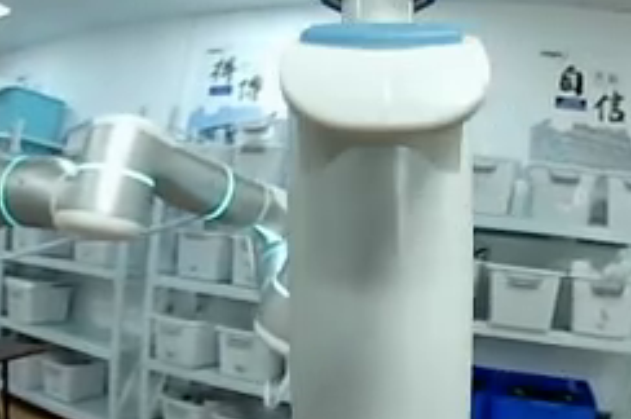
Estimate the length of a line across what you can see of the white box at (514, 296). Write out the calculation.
Real size ~ 24.7 cm
Opposite edges: (491, 293), (555, 303)
Size in the image = sqrt((555 - 491)**2 + (303 - 293)**2) = 65 px
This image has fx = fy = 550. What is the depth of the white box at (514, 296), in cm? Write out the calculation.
Depth = focal length * real size / size in the image = 550 * 24.7 / 65 = 209.0 cm
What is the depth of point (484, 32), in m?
2.639
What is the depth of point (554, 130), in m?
2.540
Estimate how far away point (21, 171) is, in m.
0.723
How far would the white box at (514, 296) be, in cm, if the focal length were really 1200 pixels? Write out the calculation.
Depth = focal length * real size / size in the image = 1200 * 24.7 / 65 = 456.0 cm
